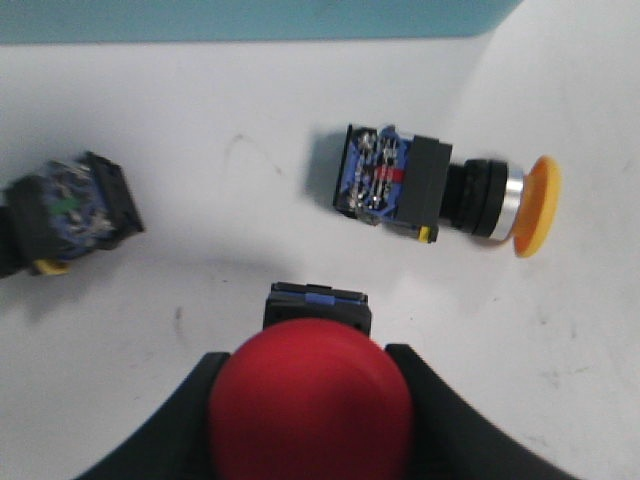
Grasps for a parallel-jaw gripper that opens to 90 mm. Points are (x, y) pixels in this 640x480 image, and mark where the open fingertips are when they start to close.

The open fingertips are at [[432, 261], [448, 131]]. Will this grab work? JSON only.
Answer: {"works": true}

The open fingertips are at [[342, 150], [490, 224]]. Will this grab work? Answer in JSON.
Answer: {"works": false, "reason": "finger_hits_object"}

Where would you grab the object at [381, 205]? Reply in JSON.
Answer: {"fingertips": [[419, 266], [447, 126]]}

